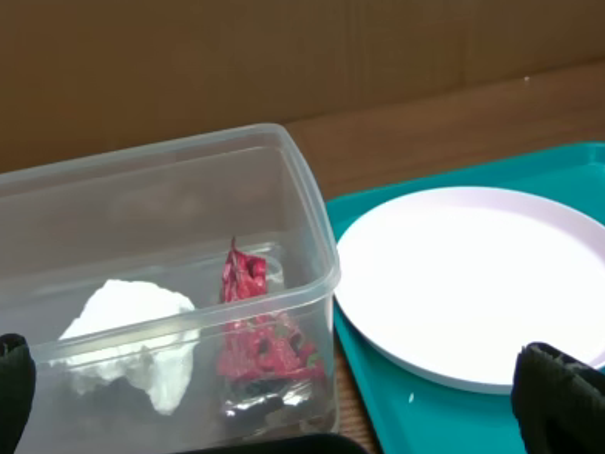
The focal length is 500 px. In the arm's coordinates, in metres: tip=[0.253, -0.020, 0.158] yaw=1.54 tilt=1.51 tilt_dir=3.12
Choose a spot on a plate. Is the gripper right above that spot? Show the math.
Plate: pixel (485, 271)
Going straight down, the gripper lands: below the picture
Offset right in the picture ≈ 0.121 m
Offset up in the picture ≈ 0.200 m
Picture right, in the arm's axes = (cos(yaw), sin(yaw)) = (cos(1.54), sin(1.54)) = (0.031, 1.000)
Picture up, in the arm's axes = (-sin(yaw), cos(yaw)) = (-1.000, 0.031)
Move = offset right × picture right + offset up × picture up = 0.121 × (0.031, 1.000) + 0.200 × (-1.000, 0.031) = (-0.196, 0.127) m
Target = tip + move = (0.253, -0.020) + (-0.196, 0.127) = (0.057, 0.107) m
Length of the move = √((-0.196)² + 0.127²) = 0.234 m
Lined up (within 0.02 m)? 0.234 ≥ 0.02, so no
